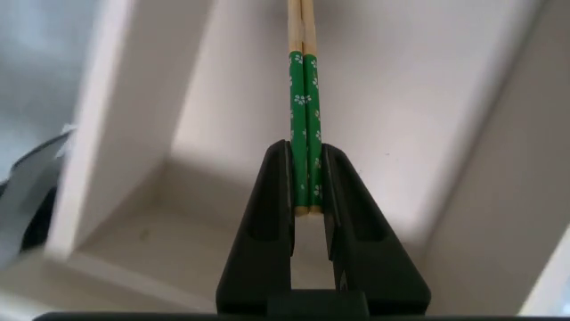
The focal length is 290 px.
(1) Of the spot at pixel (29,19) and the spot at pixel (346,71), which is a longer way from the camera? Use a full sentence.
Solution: Checking the spot at pixel (29,19) against the spot at pixel (346,71), the farther from the camera turns out to be the spot at pixel (29,19).
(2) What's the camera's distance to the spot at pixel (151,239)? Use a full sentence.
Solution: The estimated depth of the spot at pixel (151,239) from the camera is 0.282 m.
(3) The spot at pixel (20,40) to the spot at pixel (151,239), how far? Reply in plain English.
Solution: Straight-line distance, the spot at pixel (20,40) to the spot at pixel (151,239): 0.761 m.
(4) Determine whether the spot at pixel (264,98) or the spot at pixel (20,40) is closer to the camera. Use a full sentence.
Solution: Of the spot at pixel (20,40) and the spot at pixel (264,98), the one nearer the lens is the spot at pixel (264,98).
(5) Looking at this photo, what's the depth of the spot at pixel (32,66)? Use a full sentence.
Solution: The range from the camera to the spot at pixel (32,66) is 0.715 m.
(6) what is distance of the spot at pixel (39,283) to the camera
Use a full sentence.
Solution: From the viewpoint of this photo, the spot at pixel (39,283) is 0.195 m away.
